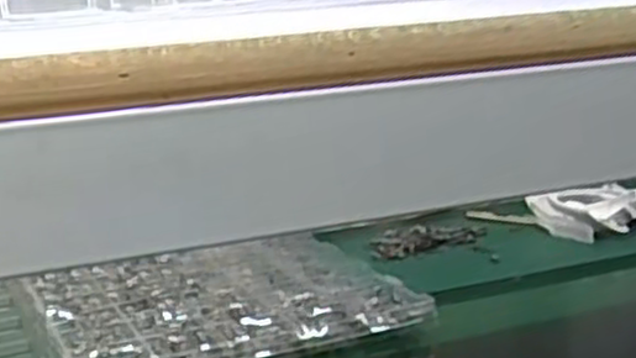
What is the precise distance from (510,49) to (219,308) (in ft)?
3.370

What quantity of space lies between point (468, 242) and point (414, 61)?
1.351 m

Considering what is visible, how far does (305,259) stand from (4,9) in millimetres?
1030

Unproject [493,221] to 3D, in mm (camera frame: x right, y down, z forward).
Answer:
(322, 80, 1723)

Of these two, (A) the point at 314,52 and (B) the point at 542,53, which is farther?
(B) the point at 542,53

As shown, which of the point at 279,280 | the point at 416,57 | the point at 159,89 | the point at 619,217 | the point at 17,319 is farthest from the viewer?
the point at 619,217

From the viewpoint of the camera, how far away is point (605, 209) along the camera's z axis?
1.566 meters

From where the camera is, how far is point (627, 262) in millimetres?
1592

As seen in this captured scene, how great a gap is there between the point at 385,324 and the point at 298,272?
242 millimetres

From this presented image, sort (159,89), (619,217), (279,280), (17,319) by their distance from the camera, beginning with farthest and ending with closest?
(619,217) → (279,280) → (17,319) → (159,89)

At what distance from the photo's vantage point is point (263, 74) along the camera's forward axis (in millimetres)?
244

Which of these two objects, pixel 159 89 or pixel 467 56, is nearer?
pixel 159 89

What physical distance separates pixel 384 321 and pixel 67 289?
48.6 cm

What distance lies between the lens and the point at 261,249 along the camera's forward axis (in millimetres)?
1527

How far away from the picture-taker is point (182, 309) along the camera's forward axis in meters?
1.261

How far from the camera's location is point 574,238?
1582mm

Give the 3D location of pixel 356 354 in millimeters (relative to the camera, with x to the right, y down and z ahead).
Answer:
(50, 235, 1219)

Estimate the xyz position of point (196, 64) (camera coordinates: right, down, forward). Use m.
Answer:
(-0.032, -0.030, 0.237)

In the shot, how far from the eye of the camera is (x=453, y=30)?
10.60 inches

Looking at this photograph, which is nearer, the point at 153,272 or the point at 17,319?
the point at 17,319

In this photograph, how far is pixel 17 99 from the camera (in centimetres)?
21.7

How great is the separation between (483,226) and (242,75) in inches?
58.91

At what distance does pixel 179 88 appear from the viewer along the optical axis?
0.235 m
